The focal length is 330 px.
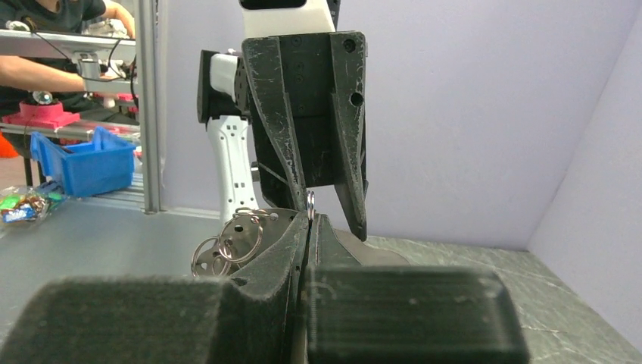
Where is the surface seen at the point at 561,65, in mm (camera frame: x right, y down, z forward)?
(530, -260, 735)

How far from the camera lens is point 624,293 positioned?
0.656m

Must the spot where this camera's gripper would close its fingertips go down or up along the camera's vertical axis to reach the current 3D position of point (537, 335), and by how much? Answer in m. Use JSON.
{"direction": "down", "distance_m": 0.270}

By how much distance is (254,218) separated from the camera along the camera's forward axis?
0.156 metres

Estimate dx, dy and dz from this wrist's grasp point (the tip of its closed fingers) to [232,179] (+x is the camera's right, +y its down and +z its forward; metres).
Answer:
(-0.143, -0.021, 0.364)

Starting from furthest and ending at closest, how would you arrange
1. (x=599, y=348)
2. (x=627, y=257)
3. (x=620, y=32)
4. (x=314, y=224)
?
1. (x=620, y=32)
2. (x=627, y=257)
3. (x=599, y=348)
4. (x=314, y=224)

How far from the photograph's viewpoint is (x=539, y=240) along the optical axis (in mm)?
895

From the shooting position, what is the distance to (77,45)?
71.4cm

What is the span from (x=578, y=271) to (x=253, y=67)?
2.948ft

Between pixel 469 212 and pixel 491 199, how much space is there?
6.8 cm

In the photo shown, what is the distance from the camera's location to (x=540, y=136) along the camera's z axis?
31.55 inches

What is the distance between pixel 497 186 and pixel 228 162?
26.86 inches

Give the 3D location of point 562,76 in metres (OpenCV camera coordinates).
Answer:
(0.541, -0.239, 0.745)

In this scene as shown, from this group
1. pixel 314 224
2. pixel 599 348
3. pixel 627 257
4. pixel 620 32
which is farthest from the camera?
pixel 620 32

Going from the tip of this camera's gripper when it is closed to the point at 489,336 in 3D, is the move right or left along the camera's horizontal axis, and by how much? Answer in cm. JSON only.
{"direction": "right", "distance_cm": 2.0}

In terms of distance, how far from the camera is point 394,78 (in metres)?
0.716

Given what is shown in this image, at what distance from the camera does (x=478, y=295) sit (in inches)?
1.26

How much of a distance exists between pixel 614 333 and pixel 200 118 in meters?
0.888

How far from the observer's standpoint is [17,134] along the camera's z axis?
1168 mm

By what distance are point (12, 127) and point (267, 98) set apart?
4.470 ft

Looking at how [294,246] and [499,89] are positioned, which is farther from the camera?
[499,89]

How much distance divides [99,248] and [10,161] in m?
2.315

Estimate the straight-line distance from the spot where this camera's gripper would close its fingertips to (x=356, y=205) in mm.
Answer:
28

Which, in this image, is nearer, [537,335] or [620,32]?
[537,335]

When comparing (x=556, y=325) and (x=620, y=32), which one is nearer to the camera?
(x=556, y=325)

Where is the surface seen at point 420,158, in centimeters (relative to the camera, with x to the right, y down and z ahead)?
(22.7, -5.4, 79.7)

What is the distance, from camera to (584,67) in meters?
0.740
